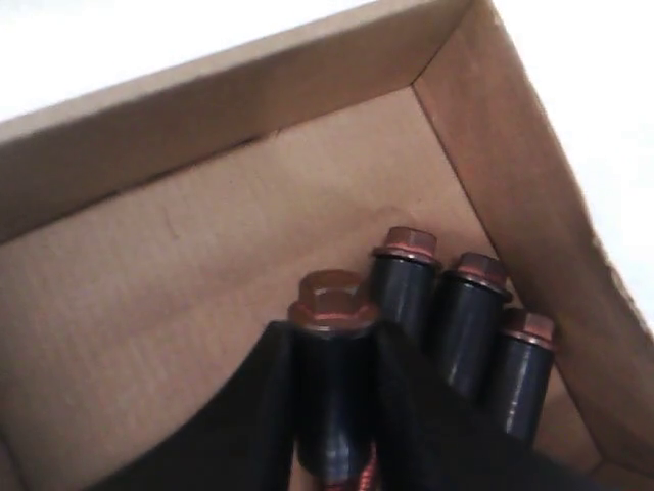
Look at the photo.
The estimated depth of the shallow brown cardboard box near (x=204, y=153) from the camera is 13.8 centimetres.
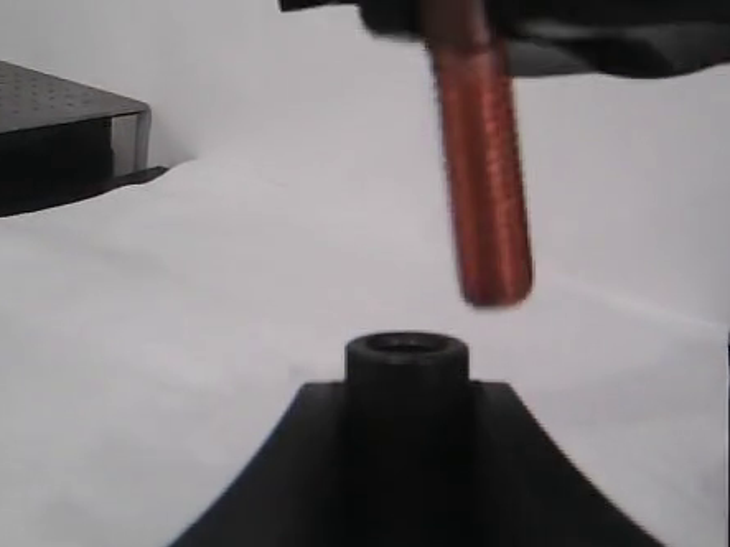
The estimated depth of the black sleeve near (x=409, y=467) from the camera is 10.5 centimetres.
